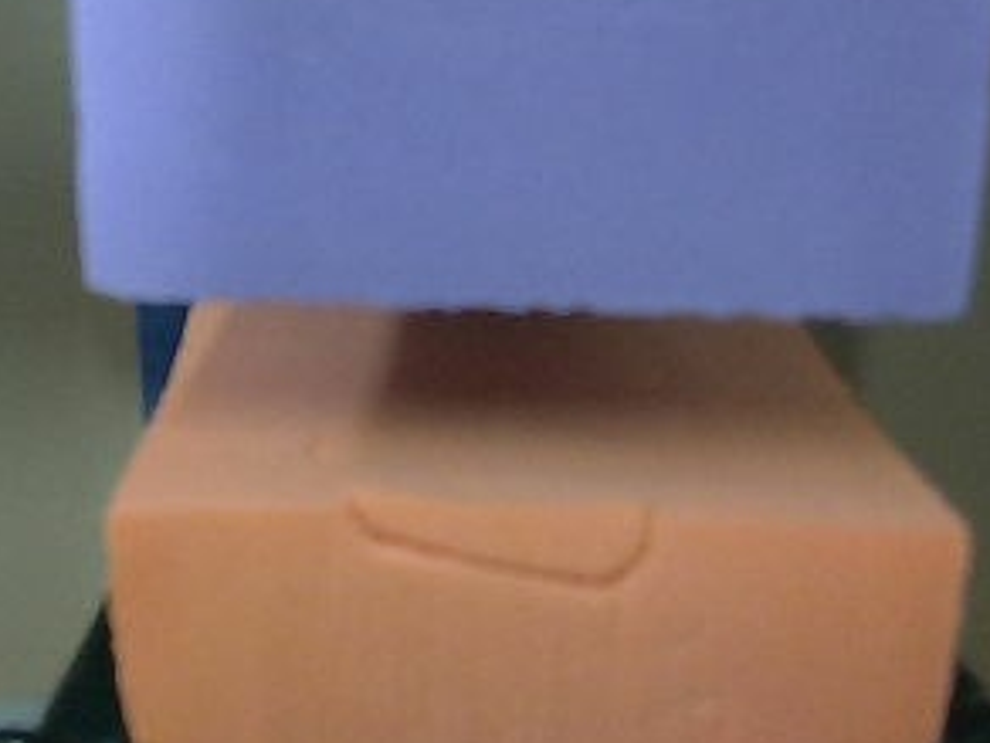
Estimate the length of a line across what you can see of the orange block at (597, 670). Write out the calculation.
True size ≈ 5.8 cm
Edge pixels: (120, 670), (951, 670)
Size in pixels = 951 - 120 = 831 px
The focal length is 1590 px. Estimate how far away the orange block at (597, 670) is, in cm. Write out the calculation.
Distance = focal length × true size / size in pixels = 1590 × 5.8 / 831 = 11.1 cm
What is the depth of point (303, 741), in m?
0.115
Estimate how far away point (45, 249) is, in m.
0.170
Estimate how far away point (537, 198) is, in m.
0.102
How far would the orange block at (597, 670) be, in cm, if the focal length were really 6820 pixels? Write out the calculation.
Distance = focal length × true size / size in pixels = 6820 × 5.8 / 831 = 47.6 cm
